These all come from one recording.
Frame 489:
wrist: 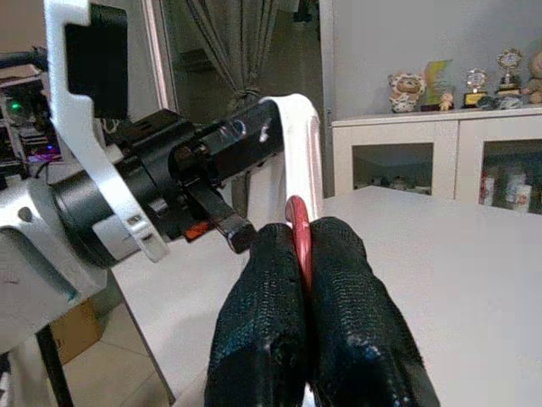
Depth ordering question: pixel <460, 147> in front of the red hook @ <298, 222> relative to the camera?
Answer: no
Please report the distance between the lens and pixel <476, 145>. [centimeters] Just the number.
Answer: 99.4
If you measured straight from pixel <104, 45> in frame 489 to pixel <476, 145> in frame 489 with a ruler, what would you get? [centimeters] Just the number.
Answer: 109.5
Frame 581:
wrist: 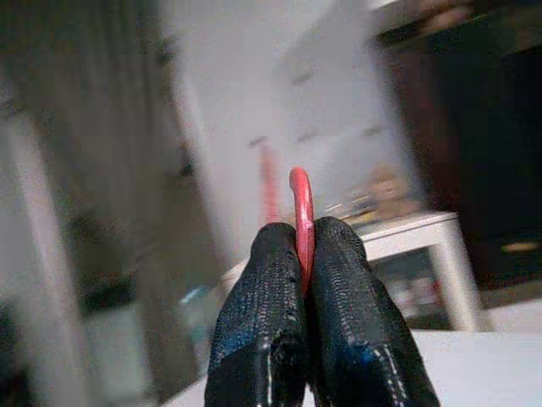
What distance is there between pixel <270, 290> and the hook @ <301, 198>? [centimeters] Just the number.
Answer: 3.8
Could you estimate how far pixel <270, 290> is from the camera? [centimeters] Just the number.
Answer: 6.3
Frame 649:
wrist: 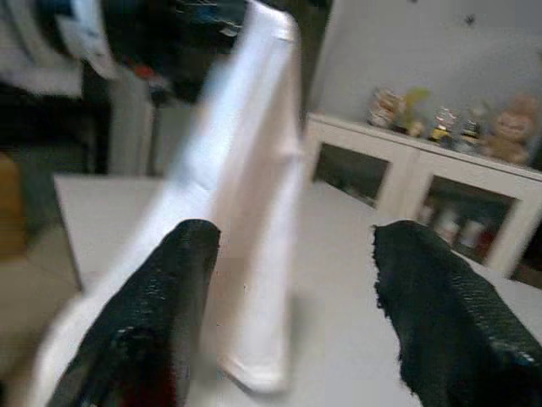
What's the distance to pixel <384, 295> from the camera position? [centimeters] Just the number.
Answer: 9.5
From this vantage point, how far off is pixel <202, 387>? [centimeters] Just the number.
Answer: 31.5
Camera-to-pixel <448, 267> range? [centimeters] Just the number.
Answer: 7.1
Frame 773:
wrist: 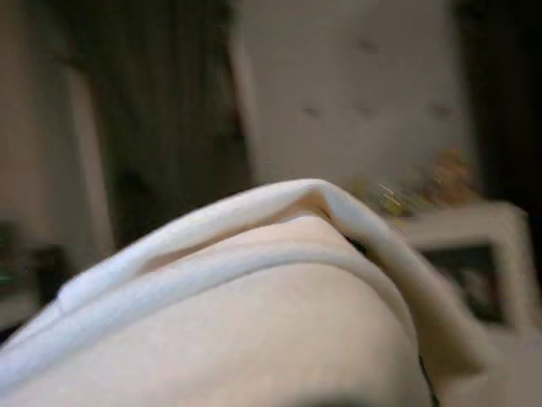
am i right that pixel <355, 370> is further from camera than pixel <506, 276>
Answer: no
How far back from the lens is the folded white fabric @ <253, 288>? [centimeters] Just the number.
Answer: 7.9
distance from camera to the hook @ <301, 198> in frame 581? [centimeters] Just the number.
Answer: 9.7
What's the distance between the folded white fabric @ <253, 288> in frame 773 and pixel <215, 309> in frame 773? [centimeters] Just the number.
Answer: 1.0
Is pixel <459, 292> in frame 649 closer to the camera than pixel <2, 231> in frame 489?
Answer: yes
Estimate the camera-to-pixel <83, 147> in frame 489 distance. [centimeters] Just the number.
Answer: 13.6
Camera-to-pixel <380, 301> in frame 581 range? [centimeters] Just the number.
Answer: 6.2
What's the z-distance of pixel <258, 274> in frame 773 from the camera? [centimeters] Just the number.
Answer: 8.3
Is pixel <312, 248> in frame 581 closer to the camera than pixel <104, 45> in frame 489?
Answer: yes
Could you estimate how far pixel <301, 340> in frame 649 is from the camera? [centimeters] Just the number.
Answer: 40.5
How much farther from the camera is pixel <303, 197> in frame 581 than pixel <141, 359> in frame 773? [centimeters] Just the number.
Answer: 3.1
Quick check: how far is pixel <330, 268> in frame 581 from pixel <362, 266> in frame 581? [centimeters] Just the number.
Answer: 0.8
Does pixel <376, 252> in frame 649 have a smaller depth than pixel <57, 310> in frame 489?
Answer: yes
